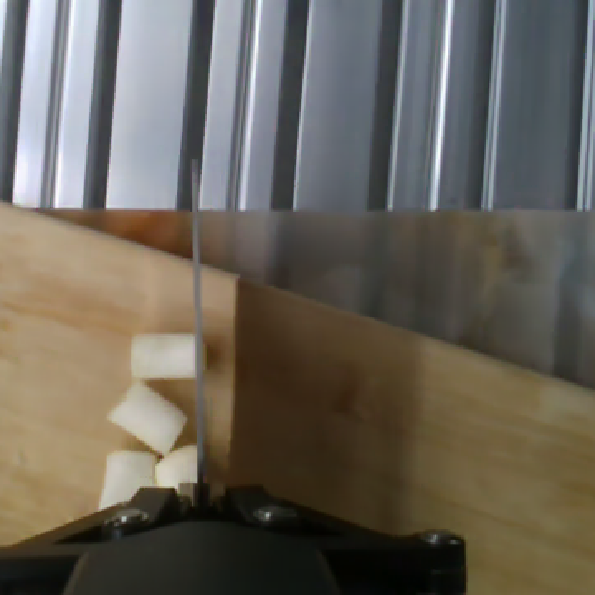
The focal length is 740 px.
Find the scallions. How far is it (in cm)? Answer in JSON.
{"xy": [152, 412], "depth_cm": 28.1}
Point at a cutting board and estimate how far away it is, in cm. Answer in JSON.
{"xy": [456, 447], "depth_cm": 28.9}
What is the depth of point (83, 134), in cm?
31.7
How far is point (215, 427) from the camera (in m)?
0.29
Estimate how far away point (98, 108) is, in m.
0.32
